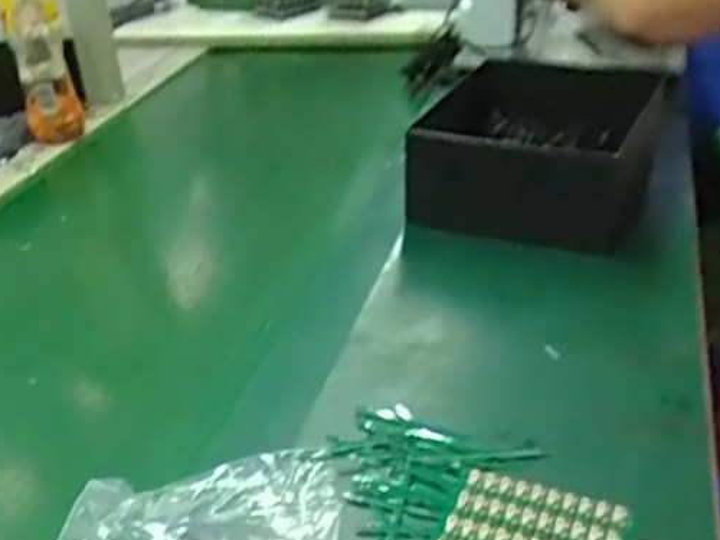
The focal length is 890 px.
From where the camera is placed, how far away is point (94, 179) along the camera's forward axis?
114.2 centimetres

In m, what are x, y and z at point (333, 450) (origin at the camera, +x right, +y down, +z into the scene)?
(-0.017, 0.112, 0.551)

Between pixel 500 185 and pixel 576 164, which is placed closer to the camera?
pixel 576 164

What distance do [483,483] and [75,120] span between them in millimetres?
829

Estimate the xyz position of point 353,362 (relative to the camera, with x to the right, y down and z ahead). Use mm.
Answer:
(-5, 66, 636)

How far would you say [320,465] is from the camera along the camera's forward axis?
1.712ft

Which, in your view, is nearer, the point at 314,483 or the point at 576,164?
the point at 314,483

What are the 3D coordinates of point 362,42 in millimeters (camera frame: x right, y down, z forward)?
(2, -364, 1491)

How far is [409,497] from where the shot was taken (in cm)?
50.4

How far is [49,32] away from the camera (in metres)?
1.07

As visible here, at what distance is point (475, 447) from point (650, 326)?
14.64 inches

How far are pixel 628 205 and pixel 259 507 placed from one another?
442 mm

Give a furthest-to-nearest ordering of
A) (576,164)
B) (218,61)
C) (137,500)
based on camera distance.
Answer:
1. (218,61)
2. (576,164)
3. (137,500)

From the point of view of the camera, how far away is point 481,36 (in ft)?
3.95

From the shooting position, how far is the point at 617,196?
30.00 inches

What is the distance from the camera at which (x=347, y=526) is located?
485 mm

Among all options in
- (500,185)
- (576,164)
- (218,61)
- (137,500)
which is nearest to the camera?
(137,500)

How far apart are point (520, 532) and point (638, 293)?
0.49 meters

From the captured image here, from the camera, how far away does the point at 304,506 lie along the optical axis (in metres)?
0.50

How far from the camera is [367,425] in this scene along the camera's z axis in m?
0.57

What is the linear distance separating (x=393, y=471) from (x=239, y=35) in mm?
1234

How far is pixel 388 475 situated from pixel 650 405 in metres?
0.47
